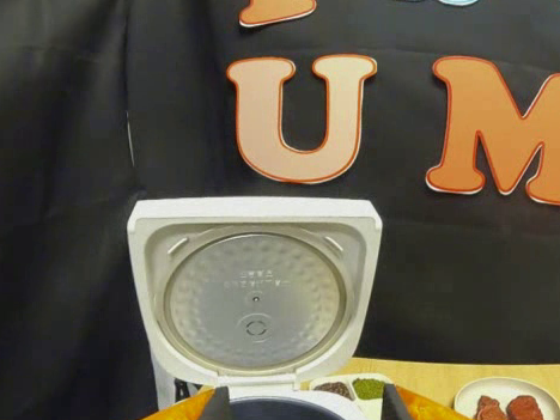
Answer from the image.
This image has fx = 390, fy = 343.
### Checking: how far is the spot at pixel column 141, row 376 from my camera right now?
around 98.9 centimetres

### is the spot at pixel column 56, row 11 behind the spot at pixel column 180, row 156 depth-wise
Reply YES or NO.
NO

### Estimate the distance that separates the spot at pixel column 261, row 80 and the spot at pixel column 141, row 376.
around 97.7 centimetres

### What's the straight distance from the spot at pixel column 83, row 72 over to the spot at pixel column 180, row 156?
around 34.9 centimetres

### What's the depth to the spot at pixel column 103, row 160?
around 86.3 centimetres

